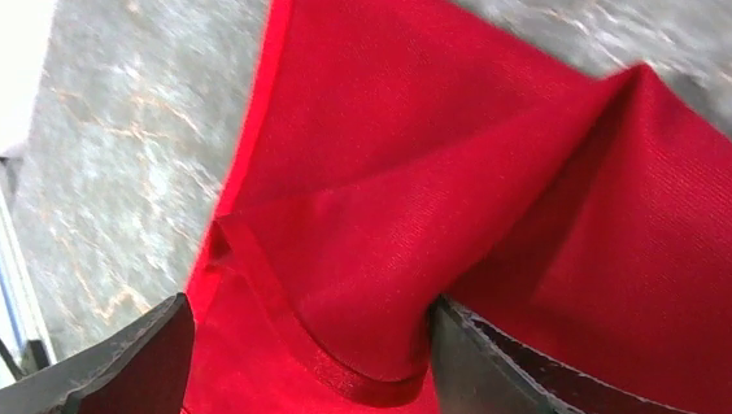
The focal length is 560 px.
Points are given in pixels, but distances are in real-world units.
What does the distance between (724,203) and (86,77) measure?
358mm

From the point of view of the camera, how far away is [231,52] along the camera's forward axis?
242 millimetres

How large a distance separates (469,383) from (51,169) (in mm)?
399

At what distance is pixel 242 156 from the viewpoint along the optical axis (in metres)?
0.23

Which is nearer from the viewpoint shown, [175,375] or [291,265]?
[175,375]

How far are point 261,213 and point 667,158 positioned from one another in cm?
12.0

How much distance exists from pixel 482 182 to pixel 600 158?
2.6cm

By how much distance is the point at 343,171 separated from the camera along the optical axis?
0.623ft

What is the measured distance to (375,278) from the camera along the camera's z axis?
14.6 centimetres

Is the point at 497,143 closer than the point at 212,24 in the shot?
Yes

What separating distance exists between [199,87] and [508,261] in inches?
6.94

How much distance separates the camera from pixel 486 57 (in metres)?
0.15

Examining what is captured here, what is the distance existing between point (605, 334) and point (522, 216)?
0.109 ft

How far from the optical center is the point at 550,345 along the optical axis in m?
0.14

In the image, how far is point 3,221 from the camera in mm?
499

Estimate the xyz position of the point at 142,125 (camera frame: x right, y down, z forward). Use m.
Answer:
(-0.123, -0.045, 0.301)

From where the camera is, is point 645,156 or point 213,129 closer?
point 645,156

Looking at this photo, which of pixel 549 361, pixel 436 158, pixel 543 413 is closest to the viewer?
pixel 543 413

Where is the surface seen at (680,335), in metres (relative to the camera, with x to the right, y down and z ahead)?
(0.064, 0.026, 0.118)

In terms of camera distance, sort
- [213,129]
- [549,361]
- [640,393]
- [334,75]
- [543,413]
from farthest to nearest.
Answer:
[213,129] > [334,75] > [640,393] > [549,361] > [543,413]

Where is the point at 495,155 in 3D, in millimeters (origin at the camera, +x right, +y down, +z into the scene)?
(31, -12, 139)

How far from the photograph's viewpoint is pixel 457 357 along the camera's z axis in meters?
0.12

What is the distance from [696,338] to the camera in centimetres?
11.7
